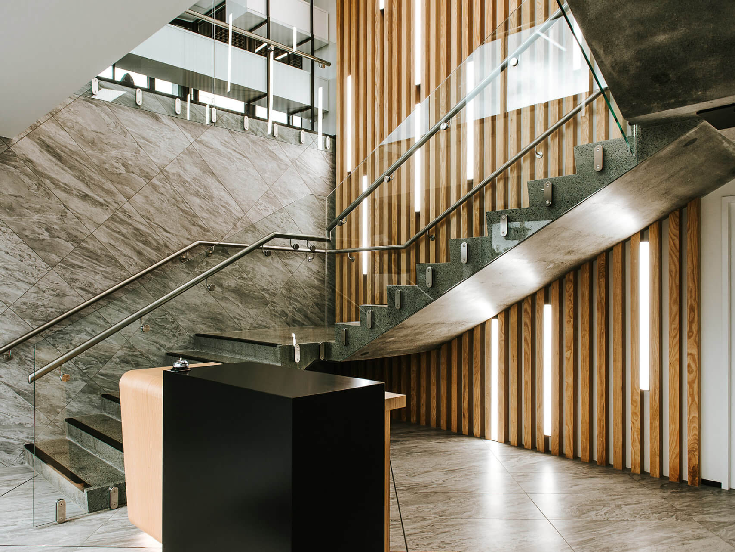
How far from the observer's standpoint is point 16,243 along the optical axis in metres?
4.57

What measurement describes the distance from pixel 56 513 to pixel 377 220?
10.2ft

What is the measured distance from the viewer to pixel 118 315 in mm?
4057

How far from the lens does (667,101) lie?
253cm

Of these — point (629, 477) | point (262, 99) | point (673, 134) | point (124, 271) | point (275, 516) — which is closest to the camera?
point (275, 516)

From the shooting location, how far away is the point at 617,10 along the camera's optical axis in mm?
1913

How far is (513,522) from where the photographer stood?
348 cm

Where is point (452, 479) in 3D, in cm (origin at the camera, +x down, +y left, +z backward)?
(159, -66, -424)

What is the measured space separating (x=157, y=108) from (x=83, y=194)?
3.91ft

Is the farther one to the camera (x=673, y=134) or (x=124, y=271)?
(x=124, y=271)

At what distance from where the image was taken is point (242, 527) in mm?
1425

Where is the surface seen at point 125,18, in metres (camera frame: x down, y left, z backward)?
(-1.29, 1.21, -2.65)

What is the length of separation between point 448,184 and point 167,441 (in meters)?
3.08

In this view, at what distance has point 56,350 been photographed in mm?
3520

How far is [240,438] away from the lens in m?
1.43

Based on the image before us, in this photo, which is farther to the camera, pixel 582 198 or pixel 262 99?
pixel 262 99

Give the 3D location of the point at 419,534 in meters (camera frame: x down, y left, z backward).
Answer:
(1.58, -0.32, -3.29)

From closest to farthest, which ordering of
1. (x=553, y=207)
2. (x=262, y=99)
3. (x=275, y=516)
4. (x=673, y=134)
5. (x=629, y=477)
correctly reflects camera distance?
(x=275, y=516), (x=673, y=134), (x=553, y=207), (x=629, y=477), (x=262, y=99)

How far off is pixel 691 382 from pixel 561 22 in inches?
112

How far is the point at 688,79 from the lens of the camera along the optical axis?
226 centimetres

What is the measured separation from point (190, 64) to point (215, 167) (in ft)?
3.54

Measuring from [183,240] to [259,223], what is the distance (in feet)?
2.93

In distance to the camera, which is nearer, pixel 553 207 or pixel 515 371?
pixel 553 207
